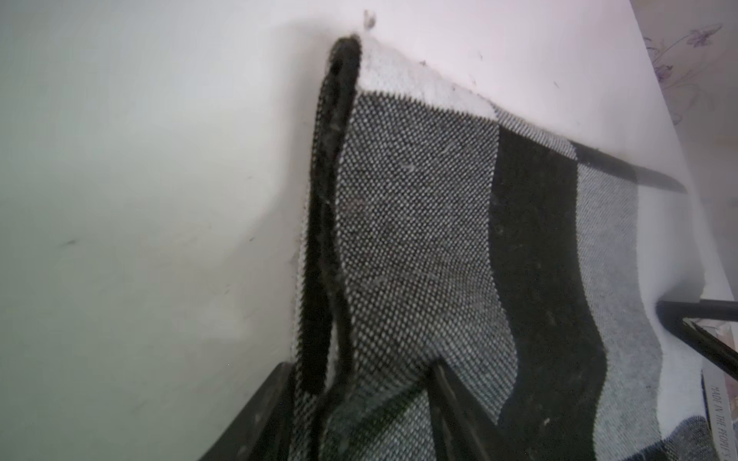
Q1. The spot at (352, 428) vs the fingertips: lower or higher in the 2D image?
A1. In the 2D image, the spot at (352, 428) appears lower than the fingertips.

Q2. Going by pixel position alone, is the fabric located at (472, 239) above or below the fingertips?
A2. The fabric located at (472, 239) appears above the fingertips in the picture.

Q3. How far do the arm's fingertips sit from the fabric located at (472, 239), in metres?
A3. The gap from the gripper tips to the fabric is around 0.07 m.

